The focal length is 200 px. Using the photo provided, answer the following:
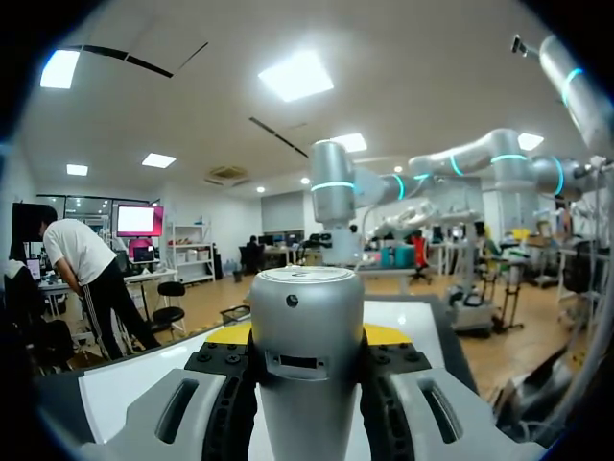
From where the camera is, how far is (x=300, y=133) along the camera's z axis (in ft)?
9.436

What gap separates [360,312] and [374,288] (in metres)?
3.535

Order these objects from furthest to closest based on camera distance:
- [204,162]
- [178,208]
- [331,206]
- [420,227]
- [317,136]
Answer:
1. [178,208]
2. [204,162]
3. [317,136]
4. [420,227]
5. [331,206]

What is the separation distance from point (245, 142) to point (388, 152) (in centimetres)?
262.1

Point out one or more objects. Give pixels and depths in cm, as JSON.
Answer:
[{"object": "probe", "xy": [307, 356], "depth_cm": 6.8}]

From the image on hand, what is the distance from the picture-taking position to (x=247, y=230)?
5993 millimetres

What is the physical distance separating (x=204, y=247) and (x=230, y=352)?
5.400m

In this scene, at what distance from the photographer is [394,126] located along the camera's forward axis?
255.8 centimetres

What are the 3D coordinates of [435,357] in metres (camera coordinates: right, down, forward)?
(0.258, 0.252, 0.314)

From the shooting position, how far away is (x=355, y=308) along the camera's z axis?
3.04 inches

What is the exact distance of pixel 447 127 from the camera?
2295 millimetres

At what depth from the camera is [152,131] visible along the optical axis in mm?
1924

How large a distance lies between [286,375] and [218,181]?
17.631ft

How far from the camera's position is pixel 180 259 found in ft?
13.083

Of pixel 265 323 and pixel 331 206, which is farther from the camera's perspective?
pixel 331 206

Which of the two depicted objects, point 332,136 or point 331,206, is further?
point 332,136

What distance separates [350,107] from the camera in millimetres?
2172

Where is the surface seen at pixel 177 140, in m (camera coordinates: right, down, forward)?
(-2.112, -1.519, 2.402)
